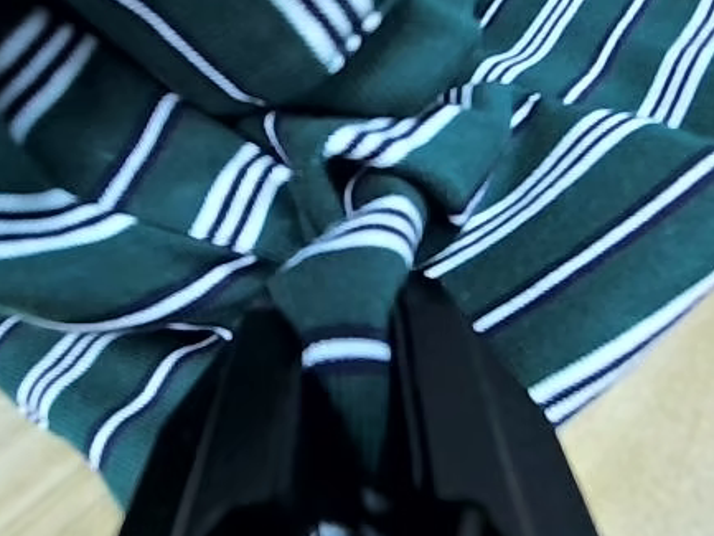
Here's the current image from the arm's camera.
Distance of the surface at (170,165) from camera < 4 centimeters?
no

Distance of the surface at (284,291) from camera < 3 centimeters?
no

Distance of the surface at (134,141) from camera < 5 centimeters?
no

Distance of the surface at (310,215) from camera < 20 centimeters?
yes

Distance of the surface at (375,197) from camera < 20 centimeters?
yes

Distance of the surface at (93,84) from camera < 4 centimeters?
no

